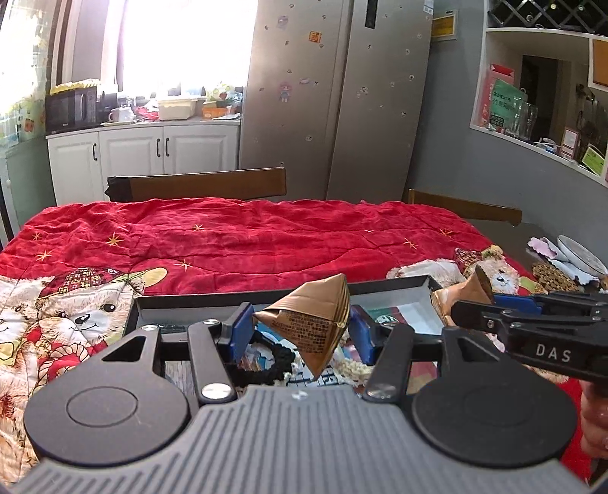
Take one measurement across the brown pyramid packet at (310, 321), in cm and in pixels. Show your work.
Actual size ≈ 4.0 cm
Edge pixels: (290, 341), (347, 287)
Apparent size = √((347 - 290)² + (341 - 287)²) = 79 px
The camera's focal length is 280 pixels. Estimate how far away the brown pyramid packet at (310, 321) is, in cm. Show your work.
Distance = focal length × actual size / apparent size = 280 × 4.0 / 79 = 14.2 cm
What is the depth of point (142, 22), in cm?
136.1
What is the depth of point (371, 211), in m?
0.546
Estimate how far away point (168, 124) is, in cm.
142.0
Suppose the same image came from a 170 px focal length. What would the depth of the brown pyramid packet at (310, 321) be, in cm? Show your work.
Distance = focal length × actual size / apparent size = 170 × 4.0 / 79 = 8.6 cm
